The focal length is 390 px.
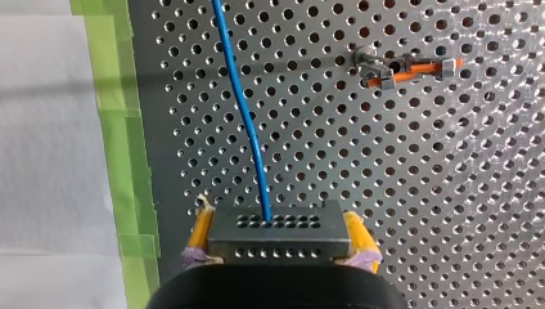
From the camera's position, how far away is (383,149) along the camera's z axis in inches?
13.49

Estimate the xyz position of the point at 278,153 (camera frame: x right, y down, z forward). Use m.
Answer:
(0.004, -0.011, 0.358)

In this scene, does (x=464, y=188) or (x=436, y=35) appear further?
(x=464, y=188)

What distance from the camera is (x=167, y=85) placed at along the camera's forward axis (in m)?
0.344

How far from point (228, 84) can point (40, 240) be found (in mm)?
269

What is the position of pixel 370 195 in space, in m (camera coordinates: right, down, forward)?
(0.090, 0.027, 0.359)

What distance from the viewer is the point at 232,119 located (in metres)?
0.353

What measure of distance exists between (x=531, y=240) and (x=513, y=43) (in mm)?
178

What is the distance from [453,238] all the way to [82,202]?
0.362 meters

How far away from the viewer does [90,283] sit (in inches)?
16.54

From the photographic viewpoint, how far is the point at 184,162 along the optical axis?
364mm

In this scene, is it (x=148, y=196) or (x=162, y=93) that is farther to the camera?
(x=148, y=196)

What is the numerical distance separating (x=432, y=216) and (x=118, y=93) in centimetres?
30.7

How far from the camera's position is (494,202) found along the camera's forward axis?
0.348 m

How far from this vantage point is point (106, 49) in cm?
33.9

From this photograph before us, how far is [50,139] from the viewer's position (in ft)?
1.235

